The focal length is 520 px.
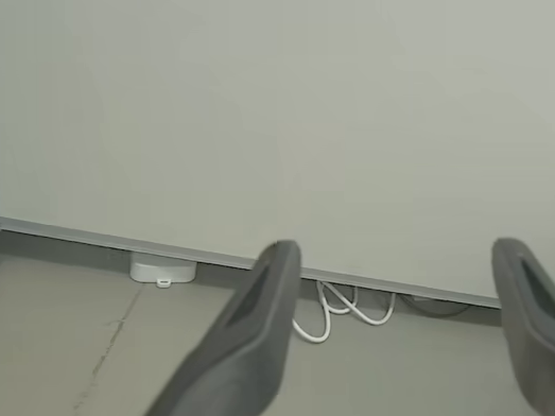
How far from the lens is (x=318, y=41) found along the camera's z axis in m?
0.636

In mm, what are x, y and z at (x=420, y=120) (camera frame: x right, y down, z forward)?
(190, -119, 674)

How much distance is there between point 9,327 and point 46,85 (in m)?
0.310

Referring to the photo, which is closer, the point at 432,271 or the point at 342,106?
the point at 342,106

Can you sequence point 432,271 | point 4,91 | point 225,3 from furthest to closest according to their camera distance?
point 432,271 > point 4,91 > point 225,3

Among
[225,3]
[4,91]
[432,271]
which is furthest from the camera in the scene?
[432,271]

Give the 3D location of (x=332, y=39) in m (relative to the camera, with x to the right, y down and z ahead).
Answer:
(0.067, -0.204, 0.633)

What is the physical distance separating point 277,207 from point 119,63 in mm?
266

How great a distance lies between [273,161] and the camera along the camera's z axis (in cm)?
72.8

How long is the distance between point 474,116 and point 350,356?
1.321 feet

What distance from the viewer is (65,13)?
653mm

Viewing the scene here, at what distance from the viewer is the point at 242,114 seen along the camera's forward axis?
27.38 inches

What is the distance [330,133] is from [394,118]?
0.087m

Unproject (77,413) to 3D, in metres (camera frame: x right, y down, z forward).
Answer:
(-0.223, 0.237, 0.657)

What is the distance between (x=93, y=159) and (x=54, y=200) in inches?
3.48

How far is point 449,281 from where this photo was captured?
0.817 m

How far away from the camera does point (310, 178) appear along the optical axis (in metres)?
0.737

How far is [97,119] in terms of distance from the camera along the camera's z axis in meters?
0.719

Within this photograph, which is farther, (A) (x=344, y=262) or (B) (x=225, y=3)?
(A) (x=344, y=262)

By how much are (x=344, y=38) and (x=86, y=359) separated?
0.515m

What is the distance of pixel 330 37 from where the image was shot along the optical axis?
63.2 cm

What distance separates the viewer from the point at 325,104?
2.222 feet
